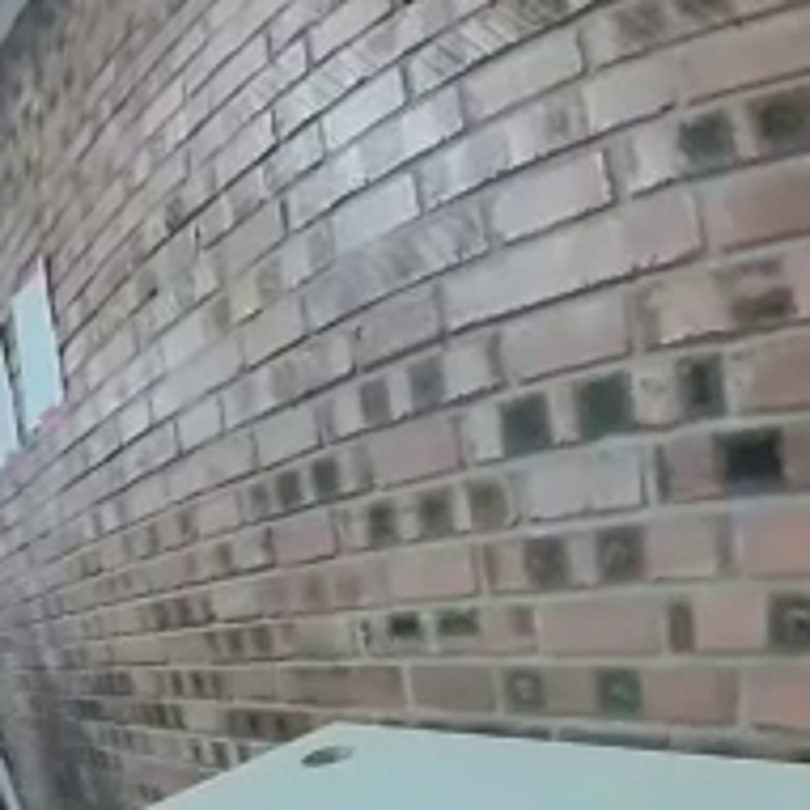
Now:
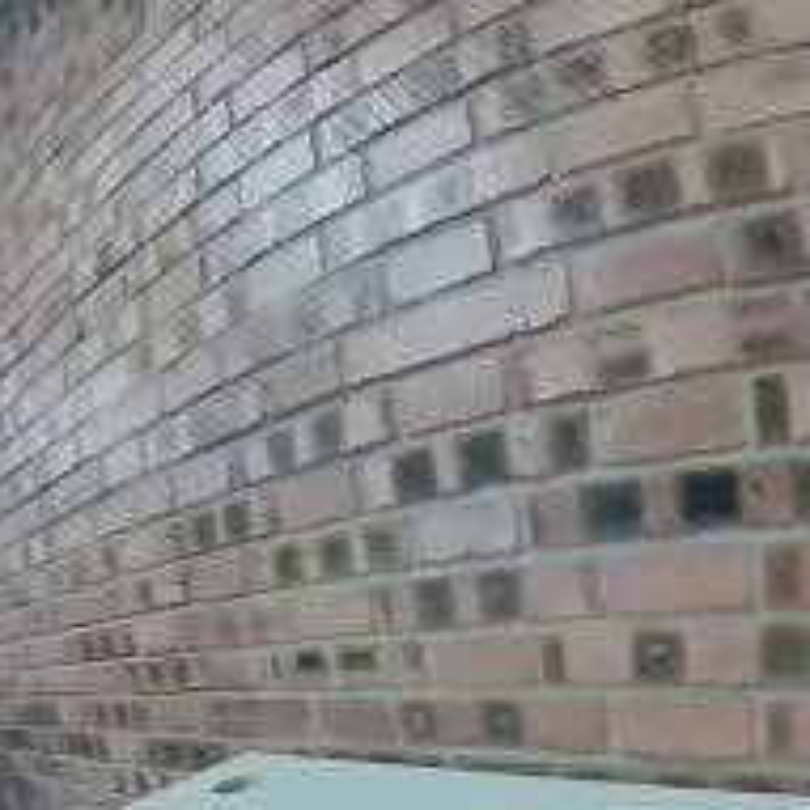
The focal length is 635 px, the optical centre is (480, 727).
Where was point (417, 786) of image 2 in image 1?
[521, 760]
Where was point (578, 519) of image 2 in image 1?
[711, 471]
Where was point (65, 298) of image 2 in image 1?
[134, 256]
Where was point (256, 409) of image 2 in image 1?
[346, 359]
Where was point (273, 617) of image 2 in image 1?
[365, 579]
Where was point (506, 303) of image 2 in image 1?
[628, 238]
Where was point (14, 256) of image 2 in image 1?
[78, 218]
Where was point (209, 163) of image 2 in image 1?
[287, 105]
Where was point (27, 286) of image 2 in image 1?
[92, 247]
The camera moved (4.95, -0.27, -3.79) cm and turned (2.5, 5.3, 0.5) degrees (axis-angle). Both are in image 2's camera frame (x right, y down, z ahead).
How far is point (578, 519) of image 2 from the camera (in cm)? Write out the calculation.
Same point in image 1: (711, 471)
Lens distortion: too large to triangulate
Estimated depth ≈ 50.6 cm
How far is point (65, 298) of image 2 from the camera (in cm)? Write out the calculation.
Same point in image 1: (134, 256)
Lens distortion: too large to triangulate
Estimated depth ≈ 76.9 cm
